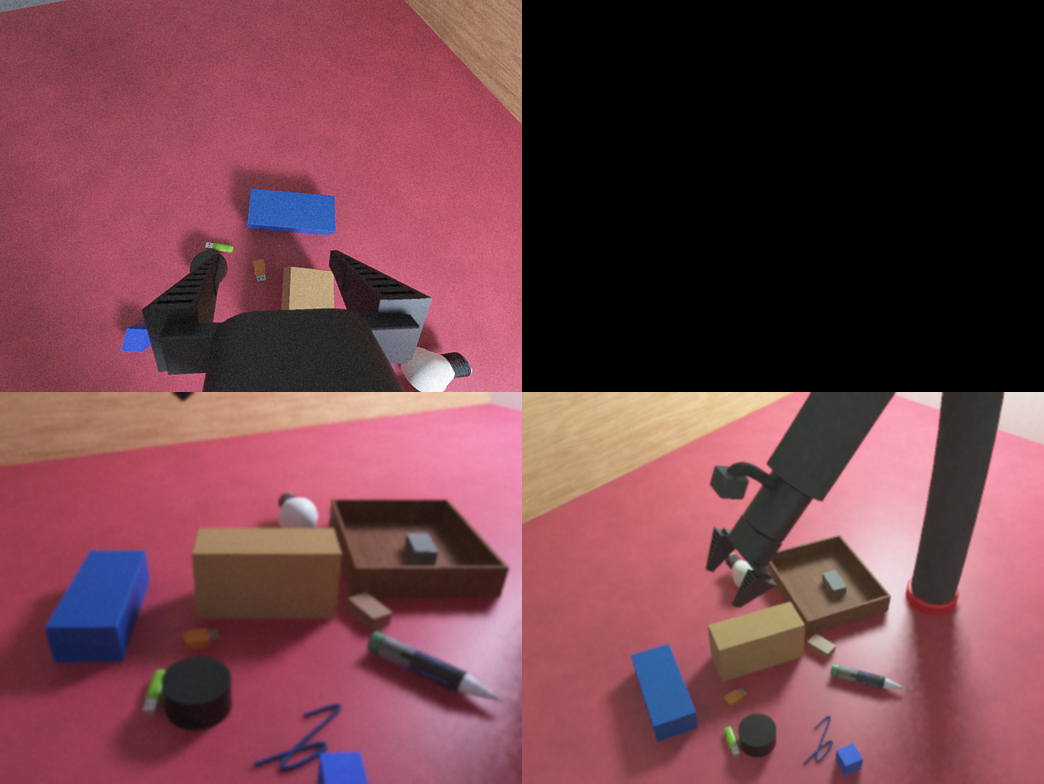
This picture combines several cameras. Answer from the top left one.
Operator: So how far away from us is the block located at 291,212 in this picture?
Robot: About 33.2 cm.
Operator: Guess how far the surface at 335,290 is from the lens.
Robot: Looks like 33.1 cm.
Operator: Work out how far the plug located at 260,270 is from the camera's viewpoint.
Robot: 32.8 cm or so.
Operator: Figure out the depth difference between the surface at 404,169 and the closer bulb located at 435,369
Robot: Depth difference is 14.6 cm.
